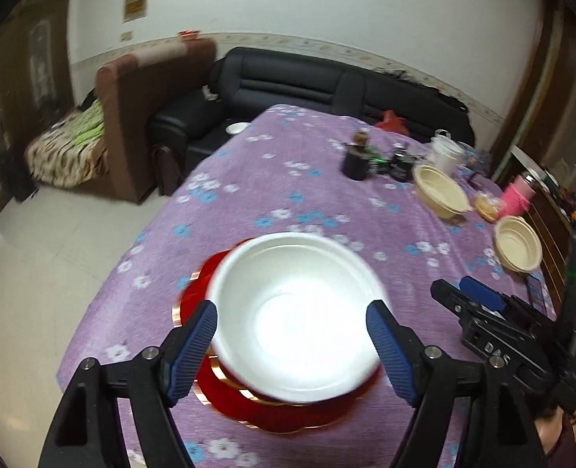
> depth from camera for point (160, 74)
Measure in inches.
Estimated at 38.5 inches.
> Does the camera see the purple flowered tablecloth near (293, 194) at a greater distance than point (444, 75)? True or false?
false
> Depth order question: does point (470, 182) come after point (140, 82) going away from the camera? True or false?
false
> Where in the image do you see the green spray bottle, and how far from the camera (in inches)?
This photo doesn't show any green spray bottle.
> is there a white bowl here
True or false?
true
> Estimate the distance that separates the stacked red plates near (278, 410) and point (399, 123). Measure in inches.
About 51.8 inches.
